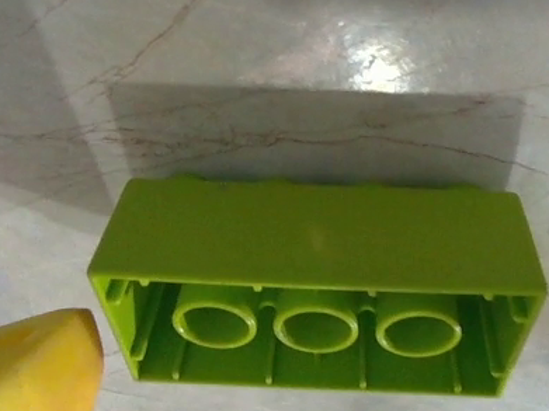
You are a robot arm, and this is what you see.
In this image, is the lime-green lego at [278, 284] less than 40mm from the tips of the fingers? yep
